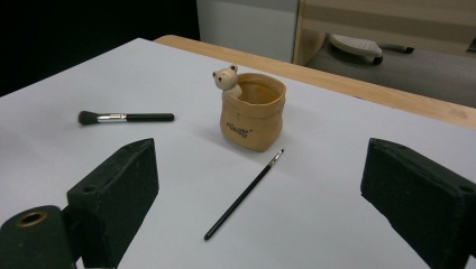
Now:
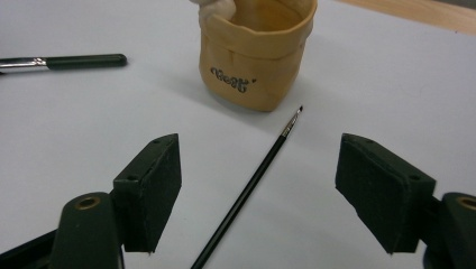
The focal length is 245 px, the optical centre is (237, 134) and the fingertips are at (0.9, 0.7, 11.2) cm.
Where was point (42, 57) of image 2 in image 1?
[124, 113]
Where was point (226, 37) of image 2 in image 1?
[235, 106]
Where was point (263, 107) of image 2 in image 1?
[256, 147]
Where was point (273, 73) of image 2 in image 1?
[261, 126]
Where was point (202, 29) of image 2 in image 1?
[223, 102]
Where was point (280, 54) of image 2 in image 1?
[265, 115]
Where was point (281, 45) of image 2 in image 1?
[265, 111]
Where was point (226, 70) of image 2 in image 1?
[235, 124]
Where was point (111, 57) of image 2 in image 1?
[165, 115]
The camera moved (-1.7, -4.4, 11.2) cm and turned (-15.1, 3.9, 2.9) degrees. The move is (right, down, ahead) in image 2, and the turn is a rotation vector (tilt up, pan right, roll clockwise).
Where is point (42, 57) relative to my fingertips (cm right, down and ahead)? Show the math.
Match in image 1: (124, 113)
Lens distortion: small
With the camera's turn undone = (124, 113) rotated by (15.1, -3.9, -2.9) degrees = (93, 50)
Parallax in x = 93 − 42 = 51 px
Pixels from centre = 93 − 237 = -144 px
Depth = (focal length × move right − pixels from centre × move ahead) / parallax = (245 × (-1.7) − (-144) × 11.2) / 51 = (-416.5 − (-1612.8)) / 51 = 1196.3 / 51 = 23.5 cm
Right of the camera ≈ -19.0 cm
Down from the camera ≈ -7.5 cm
From the fingertips = (right, down, depth) − fingertips = (-19.0, -7.5, 23.5) − (0.9, 0.7, 11.2) = (-19.9, -8.2, 12.3) cm
Between the fingers? no
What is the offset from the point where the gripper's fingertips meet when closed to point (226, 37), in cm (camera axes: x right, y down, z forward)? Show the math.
Match in image 1: (235, 106)
Lens distortion: small, but there's too little parallax to triangulate reliably
Depth by eye ≈ 15.3 cm
Right of the camera = (x − centre x) × depth / focal length = (226 − 237) × 15.3 / 245 = -0.7 cm
Down from the camera = (y − centre y) × depth / focal length = (37 − 134) × 15.3 / 245 = -6.1 cm
From the fingertips = (right, down, depth) − fingertips = (-0.7, -6.1, 15.3) − (0.9, 0.7, 11.2) = (-1.6, -6.8, 4.1) cm
Between the fingers? no
